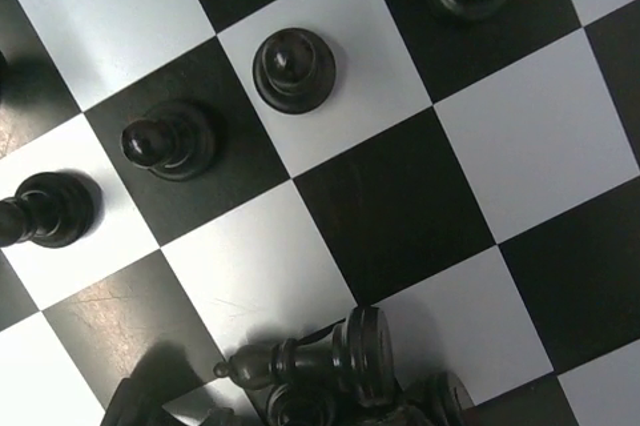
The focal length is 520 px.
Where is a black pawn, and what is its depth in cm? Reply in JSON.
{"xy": [296, 63], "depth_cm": 8.1}
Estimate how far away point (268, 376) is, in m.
0.106
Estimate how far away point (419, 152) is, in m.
0.105
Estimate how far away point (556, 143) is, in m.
0.103
